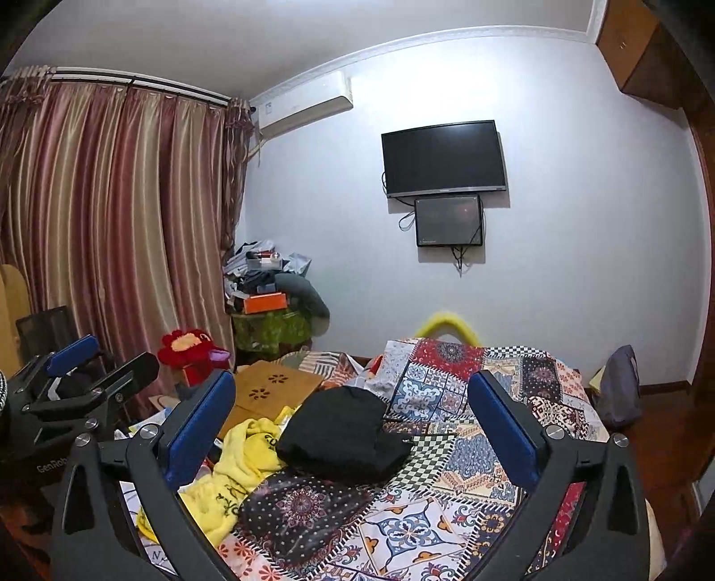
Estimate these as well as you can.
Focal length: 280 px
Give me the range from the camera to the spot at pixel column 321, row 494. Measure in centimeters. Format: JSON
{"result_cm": 42.6}
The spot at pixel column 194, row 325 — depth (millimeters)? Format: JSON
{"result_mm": 1682}
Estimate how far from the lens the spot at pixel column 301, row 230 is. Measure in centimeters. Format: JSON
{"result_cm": 200.6}
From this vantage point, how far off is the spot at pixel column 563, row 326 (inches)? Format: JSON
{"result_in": 48.9}
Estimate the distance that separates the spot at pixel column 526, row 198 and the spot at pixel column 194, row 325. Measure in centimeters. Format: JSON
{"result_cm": 222.9}
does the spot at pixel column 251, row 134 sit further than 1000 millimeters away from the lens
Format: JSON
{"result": true}
